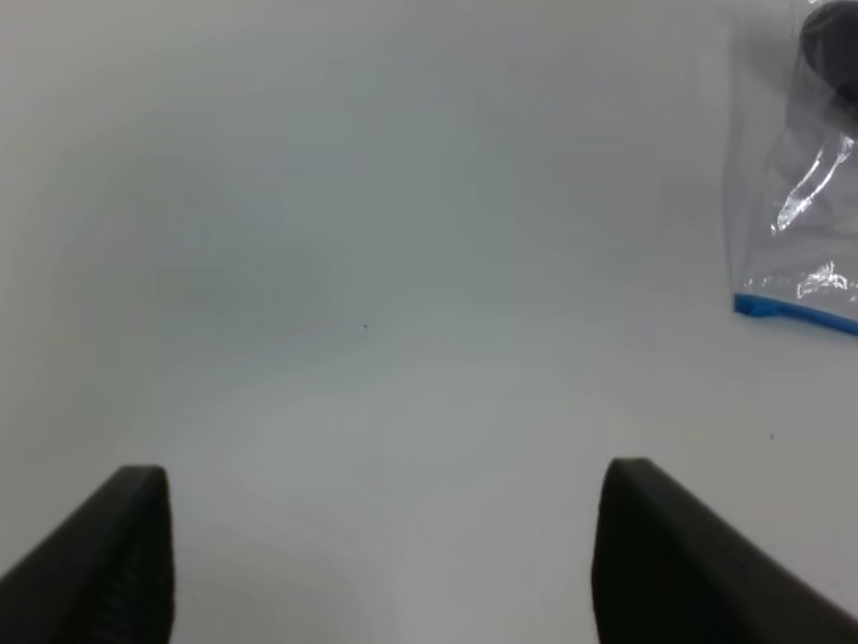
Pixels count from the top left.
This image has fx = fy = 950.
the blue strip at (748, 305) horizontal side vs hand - right
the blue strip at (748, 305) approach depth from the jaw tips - 11.7in
